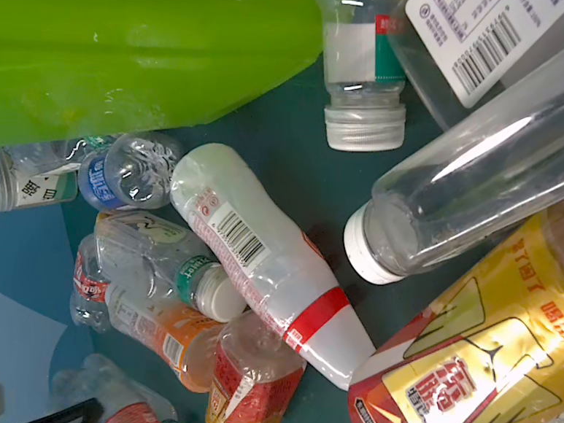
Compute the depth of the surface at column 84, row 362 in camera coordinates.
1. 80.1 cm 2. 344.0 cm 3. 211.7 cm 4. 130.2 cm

1.

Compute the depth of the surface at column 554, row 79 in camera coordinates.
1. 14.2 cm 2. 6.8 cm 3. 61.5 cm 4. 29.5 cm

1.

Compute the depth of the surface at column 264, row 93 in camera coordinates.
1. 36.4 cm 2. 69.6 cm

1.

